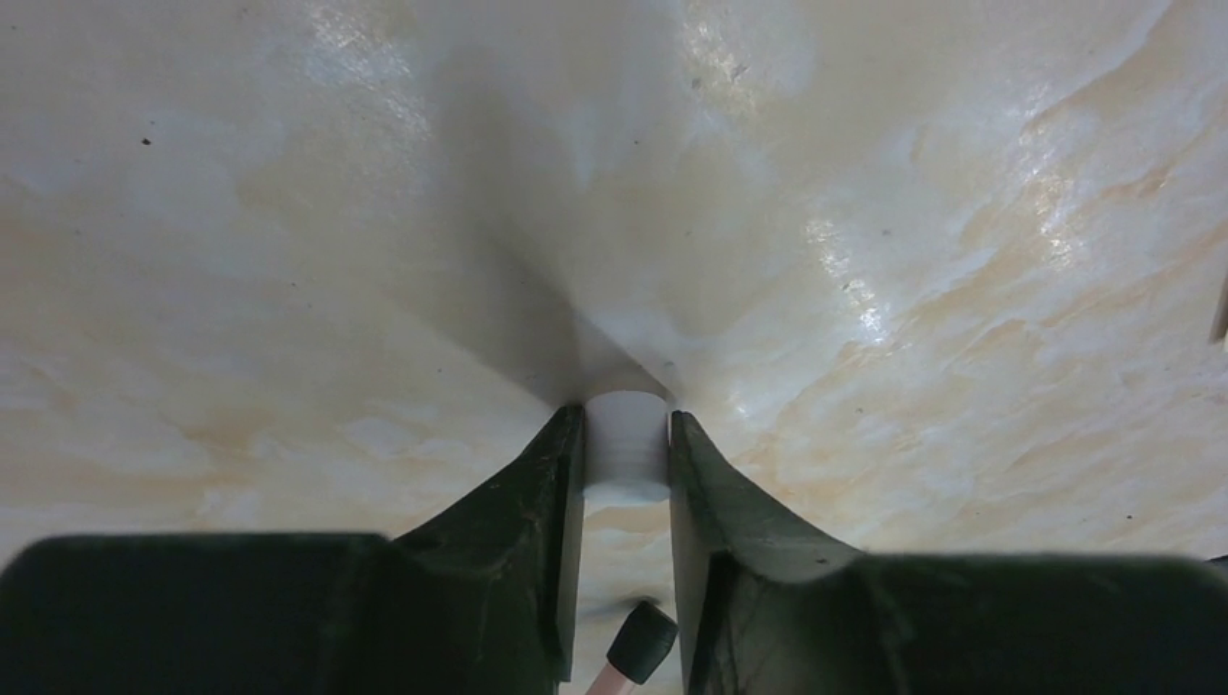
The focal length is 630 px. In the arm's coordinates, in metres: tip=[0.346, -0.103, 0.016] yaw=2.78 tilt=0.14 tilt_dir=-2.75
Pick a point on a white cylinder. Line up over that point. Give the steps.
White cylinder: pixel (624, 413)
Where the gripper would land: (624, 428)
Gap right in the image: about 0.000 m
Gap up in the image: about 0.012 m
Image right, in the arm's axes = (cos(yaw), sin(yaw)) = (cos(2.78), sin(2.78)) = (-0.935, 0.354)
Image up, in the arm's axes = (-sin(yaw), cos(yaw)) = (-0.354, -0.935)
Move = gap right * image right + gap up * image up = 0.000 * (-0.935, 0.354) + 0.012 * (-0.354, -0.935) = (-0.004, -0.011) m
Target = tip + move = (0.346, -0.103) + (-0.004, -0.011) = (0.342, -0.114) m
Length of the move = sqrt((-0.004)^2 + (-0.011)^2) = 0.012 m
Lined up already (within 0.02 m)? 0.012 < 0.02, so yes
